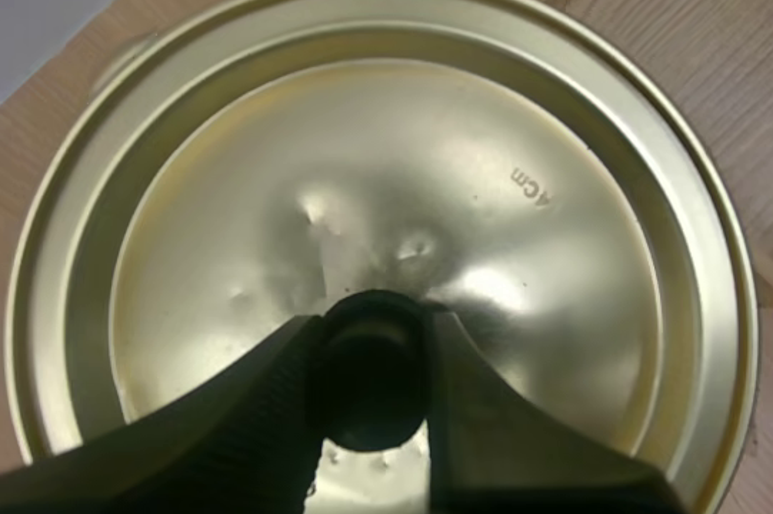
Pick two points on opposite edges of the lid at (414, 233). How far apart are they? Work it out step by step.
True size: about 17.0 cm
Opposite edges: (39, 195), (750, 268)
Size in the image = sqrt((750 - 39)^2 + (268 - 195)^2) = 715 px
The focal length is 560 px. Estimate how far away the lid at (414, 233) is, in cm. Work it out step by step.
Distance from the camera = focal length * true size / size in the image = 560 * 17.0 / 715 = 13.3 cm
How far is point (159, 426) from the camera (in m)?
0.08
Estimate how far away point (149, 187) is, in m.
0.14
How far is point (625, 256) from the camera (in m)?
0.14
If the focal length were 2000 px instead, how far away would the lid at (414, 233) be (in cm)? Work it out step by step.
Distance from the camera = focal length * true size / size in the image = 2000 * 17.0 / 715 = 47.6 cm
